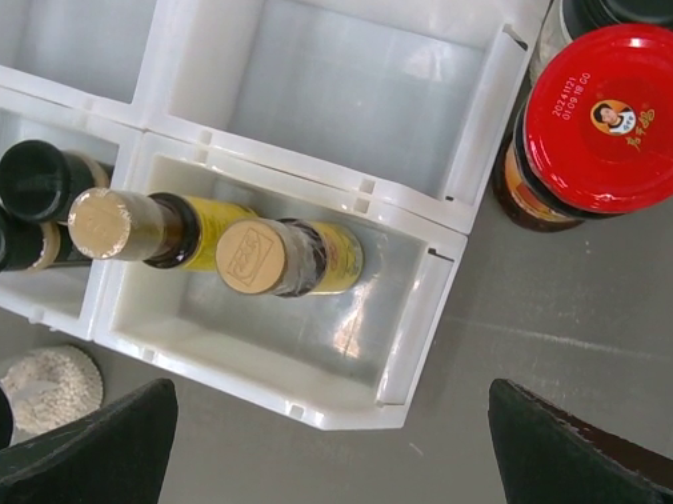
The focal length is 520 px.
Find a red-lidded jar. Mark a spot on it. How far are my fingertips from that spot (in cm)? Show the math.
Where the fingertips would meet: at (331, 390), depth ≈ 14.9 cm
Red-lidded jar: at (616, 128), depth ≈ 18.5 cm
Forward = object depth - fingertip depth = 18.5 - 14.9 = 3.6 cm
Right of the fingertips ≈ 10.1 cm
Down from the fingertips ≈ -8.8 cm
Total distance = √(forward² + right² + down²) = √(3.6² + 10.1² + (-8.8)²) = 13.9 cm
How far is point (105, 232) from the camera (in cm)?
20.2
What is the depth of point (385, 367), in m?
0.300
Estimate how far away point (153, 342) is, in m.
0.296
